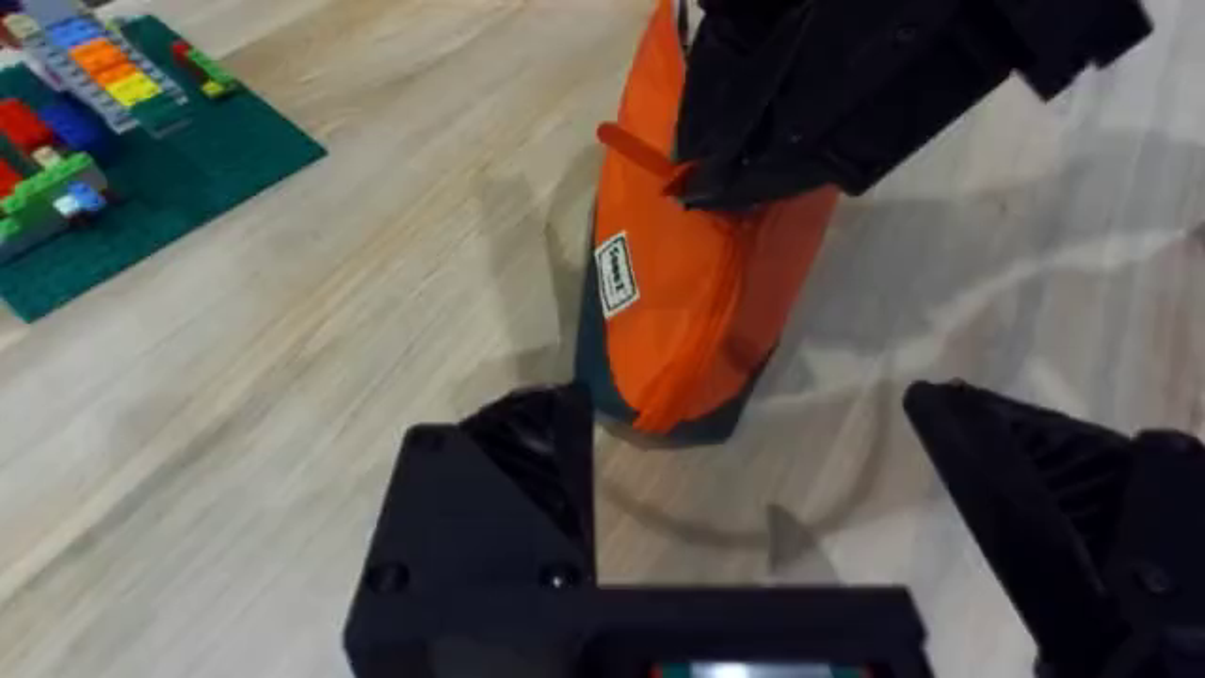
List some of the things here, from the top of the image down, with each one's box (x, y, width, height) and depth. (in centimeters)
- green lego baseplate: [0, 17, 326, 305]; 36.8 cm
- colorful lego brick: [45, 17, 60, 34]; 29.8 cm
- colorful lego brick: [70, 38, 58, 39]; 29.6 cm
- colorful lego brick: [188, 47, 49, 40]; 38.1 cm
- colorful lego brick: [90, 60, 47, 27]; 29.3 cm
- colorful lego brick: [105, 73, 57, 34]; 29.3 cm
- colorful lego brick: [38, 98, 77, 62]; 33.5 cm
- colorful lego brick: [9, 153, 98, 50]; 30.3 cm
- colorful lego brick: [68, 181, 39, 34]; 30.9 cm

